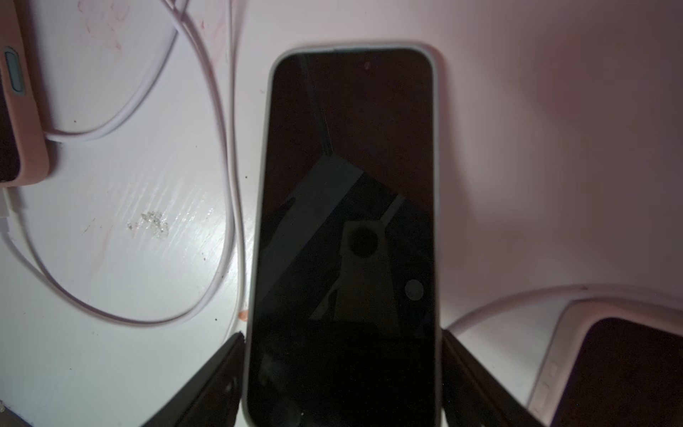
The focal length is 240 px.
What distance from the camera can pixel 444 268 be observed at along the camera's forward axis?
0.401 feet

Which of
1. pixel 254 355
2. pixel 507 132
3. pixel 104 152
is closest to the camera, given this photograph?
pixel 254 355

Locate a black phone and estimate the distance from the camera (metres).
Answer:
[347,221], 0.098 metres

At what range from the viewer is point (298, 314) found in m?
0.092

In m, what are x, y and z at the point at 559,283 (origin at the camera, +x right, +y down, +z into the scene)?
(0.110, 0.034, 0.118)

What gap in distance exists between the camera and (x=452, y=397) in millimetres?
80

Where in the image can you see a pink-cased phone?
[22, 122]

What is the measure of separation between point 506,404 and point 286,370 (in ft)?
0.224

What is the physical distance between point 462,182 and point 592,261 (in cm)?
7.2

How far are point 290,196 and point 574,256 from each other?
138mm

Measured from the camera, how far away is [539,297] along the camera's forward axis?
0.119 meters

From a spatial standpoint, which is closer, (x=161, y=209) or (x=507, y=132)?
(x=507, y=132)

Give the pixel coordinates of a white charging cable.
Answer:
(228, 177)

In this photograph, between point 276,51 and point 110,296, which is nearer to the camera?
point 276,51

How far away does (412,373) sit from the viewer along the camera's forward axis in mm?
83

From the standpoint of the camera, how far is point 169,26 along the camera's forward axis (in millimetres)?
121

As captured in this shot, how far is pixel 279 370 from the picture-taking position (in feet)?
0.288

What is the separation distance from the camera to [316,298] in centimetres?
9.3

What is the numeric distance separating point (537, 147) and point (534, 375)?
0.109 m

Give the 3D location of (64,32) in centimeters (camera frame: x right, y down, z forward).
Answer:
(-14.4, -8.7, 12.6)
